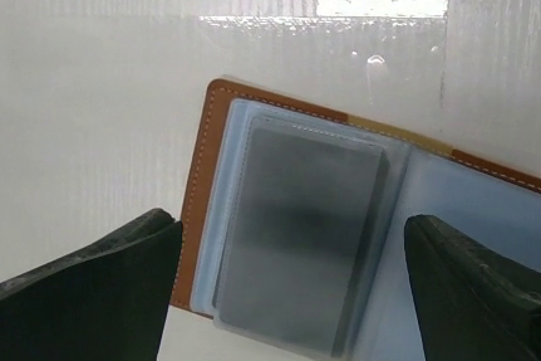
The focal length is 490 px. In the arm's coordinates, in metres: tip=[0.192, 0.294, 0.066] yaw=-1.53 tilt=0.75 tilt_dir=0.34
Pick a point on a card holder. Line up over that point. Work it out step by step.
Card holder: pixel (304, 193)
Going straight down, the gripper lands at: (324, 193)
Gap right in the picture ≈ -0.009 m
Gap up in the picture ≈ -0.001 m
Picture right, in the arm's axes = (cos(yaw), sin(yaw)) = (cos(-1.53), sin(-1.53)) = (0.041, -0.999)
Picture up, in the arm's axes = (-sin(yaw), cos(yaw)) = (0.999, 0.041)
Move = gap right × picture right + gap up × picture up = -0.009 × (0.041, -0.999) + (-0.001) × (0.999, 0.041) = (-0.001, 0.009) m
New position = tip + move = (0.192, 0.294) + (-0.001, 0.009) = (0.191, 0.303) m
Distance to move = √((-0.001)² + 0.009²) = 0.009 m
Lined up already (within 0.02 m)? 0.009 < 0.02, so yes
